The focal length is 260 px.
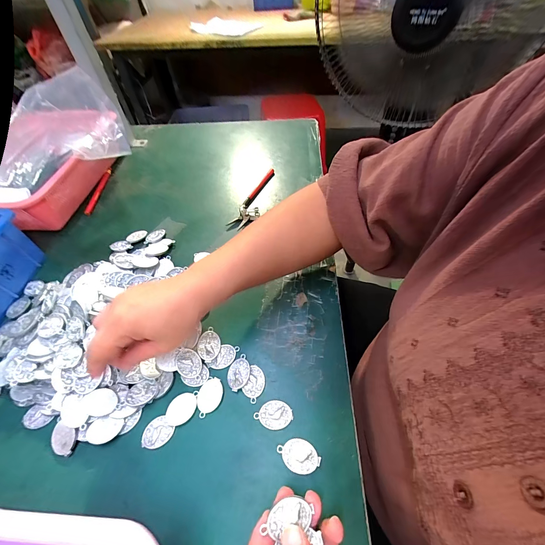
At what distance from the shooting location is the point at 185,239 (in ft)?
1.374

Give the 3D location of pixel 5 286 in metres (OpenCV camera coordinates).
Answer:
(-0.354, 0.018, 0.349)

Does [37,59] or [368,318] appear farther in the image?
[37,59]

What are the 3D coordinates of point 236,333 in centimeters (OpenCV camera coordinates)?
(-4.3, 7.4, 31.7)

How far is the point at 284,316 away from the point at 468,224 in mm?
207

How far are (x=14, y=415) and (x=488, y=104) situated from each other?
505 millimetres

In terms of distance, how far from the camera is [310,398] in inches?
10.57

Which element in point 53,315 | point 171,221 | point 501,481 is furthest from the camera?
point 171,221

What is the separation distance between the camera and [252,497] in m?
0.225

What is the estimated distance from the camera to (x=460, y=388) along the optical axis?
0.569 feet

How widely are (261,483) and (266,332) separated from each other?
0.464ft

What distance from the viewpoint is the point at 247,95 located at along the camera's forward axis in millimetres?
1729

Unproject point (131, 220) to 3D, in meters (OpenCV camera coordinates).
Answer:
(-0.241, -0.088, 0.448)

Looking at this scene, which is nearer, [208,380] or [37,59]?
[208,380]

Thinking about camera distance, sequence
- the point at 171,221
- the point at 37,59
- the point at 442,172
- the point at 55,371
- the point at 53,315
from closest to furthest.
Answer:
1. the point at 442,172
2. the point at 55,371
3. the point at 53,315
4. the point at 171,221
5. the point at 37,59

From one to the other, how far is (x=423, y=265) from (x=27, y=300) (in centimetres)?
48.3

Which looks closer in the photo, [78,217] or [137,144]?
[78,217]

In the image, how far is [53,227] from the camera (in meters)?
0.427

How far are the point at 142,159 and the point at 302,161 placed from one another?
0.341 m

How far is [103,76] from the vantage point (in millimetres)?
499

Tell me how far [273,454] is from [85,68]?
668 millimetres

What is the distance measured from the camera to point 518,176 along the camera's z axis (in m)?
0.159

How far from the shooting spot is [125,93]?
134.9 centimetres
